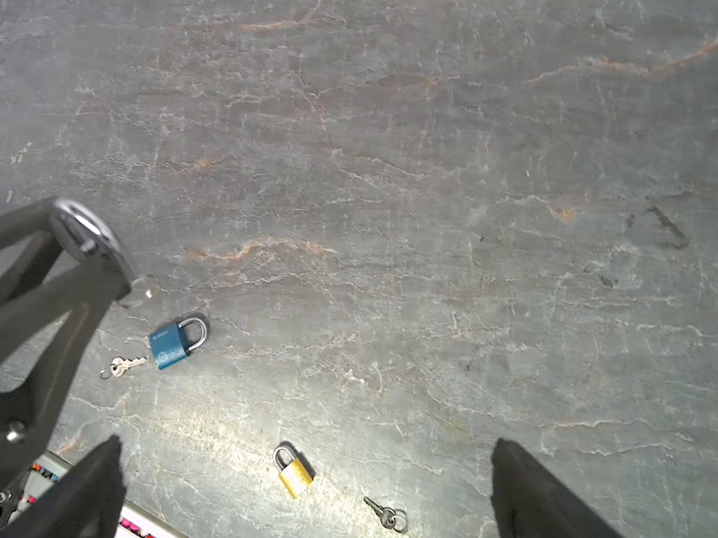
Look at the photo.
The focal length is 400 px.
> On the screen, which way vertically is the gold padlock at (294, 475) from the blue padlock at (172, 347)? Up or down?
down
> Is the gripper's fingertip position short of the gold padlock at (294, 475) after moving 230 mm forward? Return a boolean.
false
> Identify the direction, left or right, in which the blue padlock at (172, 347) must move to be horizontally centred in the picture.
right
